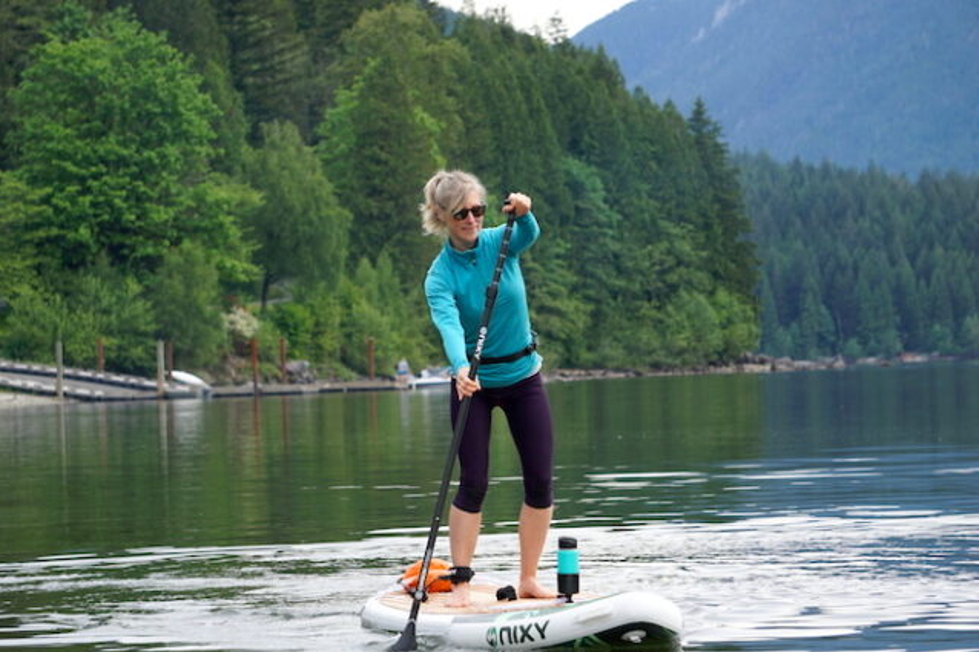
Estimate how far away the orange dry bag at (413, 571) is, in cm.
1456.2
